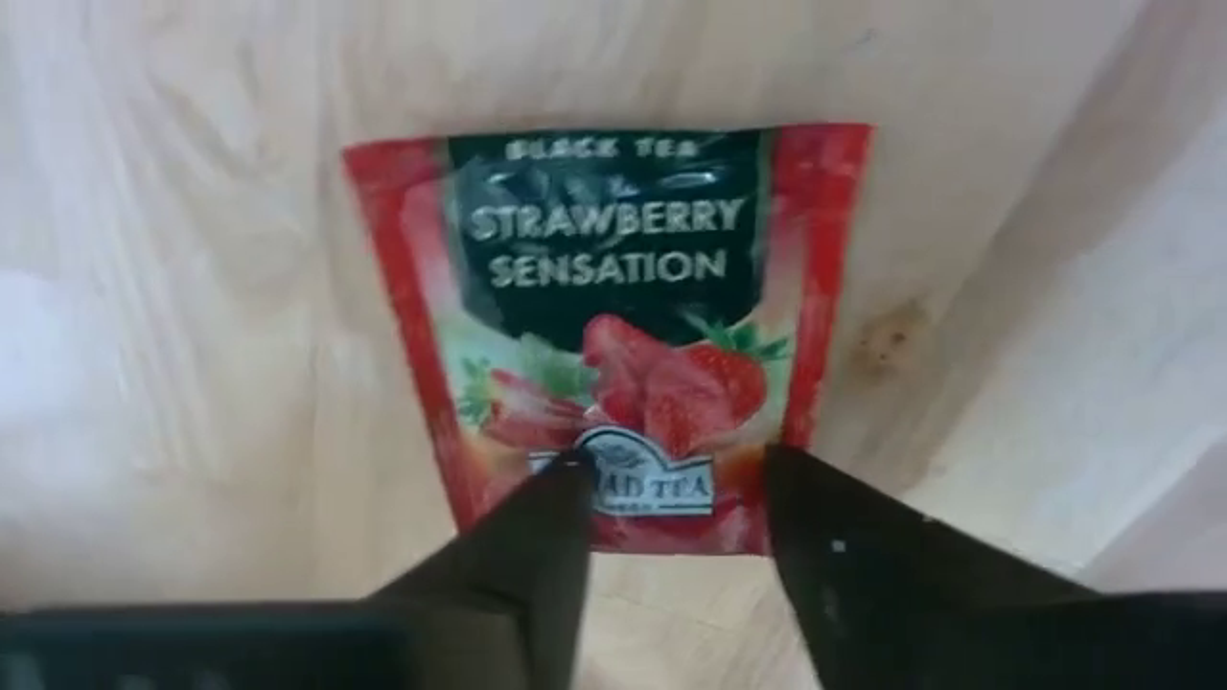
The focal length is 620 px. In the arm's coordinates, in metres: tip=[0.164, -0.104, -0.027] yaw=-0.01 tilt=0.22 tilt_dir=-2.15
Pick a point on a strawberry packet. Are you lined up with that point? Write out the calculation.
Strawberry packet: pixel (614, 315)
Where the gripper would land: (676, 459)
Error right in the image ≈ -0.009 m
Error up in the image ≈ 0.031 m
Image right, in the arm's axes = (cos(yaw), sin(yaw)) = (cos(-0.01), sin(-0.01)) = (1.000, -0.010)
Image up, in the arm's axes = (-sin(yaw), cos(yaw)) = (0.010, 1.000)
Move = error right × image right + error up × image up = -0.009 × (1.000, -0.010) + 0.031 × (0.010, 1.000) = (-0.009, 0.031) m
New position = tip + move = (0.164, -0.104) + (-0.009, 0.031) = (0.155, -0.073) m
Length of the move = √((-0.009)² + 0.031²) = 0.032 m
Lined up (within 0.02 m)? 0.032 ≥ 0.02, so no
